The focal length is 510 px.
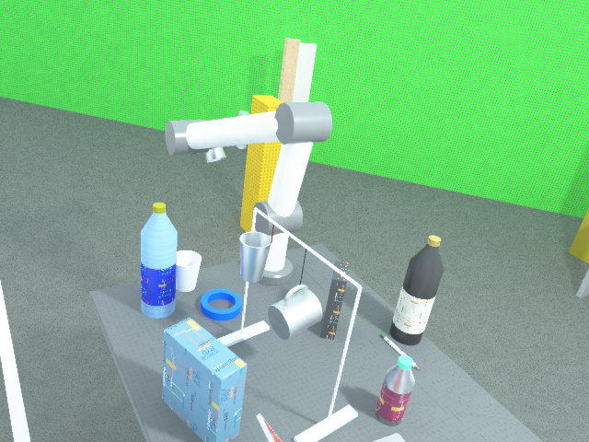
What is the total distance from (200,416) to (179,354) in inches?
5.26

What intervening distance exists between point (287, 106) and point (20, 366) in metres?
1.547

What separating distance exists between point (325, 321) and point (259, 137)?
51.6cm

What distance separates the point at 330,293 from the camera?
4.211 feet

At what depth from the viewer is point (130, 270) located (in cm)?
264.1

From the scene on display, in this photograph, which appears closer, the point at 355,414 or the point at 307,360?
the point at 355,414

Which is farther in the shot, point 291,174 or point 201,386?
point 291,174

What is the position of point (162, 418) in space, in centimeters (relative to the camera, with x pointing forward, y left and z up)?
(106.3, 27.6, -41.2)

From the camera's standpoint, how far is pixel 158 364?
119.3 centimetres

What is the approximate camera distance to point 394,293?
278.2 centimetres

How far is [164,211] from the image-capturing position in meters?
1.224

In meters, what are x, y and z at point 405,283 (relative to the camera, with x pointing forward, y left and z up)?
(1.321, -0.288, -0.161)

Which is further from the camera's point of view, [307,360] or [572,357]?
[572,357]

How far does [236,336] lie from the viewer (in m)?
1.294

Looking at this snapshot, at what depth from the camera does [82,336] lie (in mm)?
2179

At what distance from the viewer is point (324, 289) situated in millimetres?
1548

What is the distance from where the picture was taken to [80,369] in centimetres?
201.9

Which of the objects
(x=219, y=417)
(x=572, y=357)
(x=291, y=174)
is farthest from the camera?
(x=572, y=357)

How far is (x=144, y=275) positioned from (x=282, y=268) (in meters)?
0.439

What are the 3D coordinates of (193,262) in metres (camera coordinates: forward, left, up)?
(1.468, 0.291, -0.121)

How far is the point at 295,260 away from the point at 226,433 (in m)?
0.736

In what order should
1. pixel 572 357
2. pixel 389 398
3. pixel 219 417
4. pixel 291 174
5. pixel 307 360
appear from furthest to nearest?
pixel 572 357 > pixel 291 174 > pixel 307 360 > pixel 389 398 > pixel 219 417

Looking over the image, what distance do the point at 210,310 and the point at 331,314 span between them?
32.2 centimetres
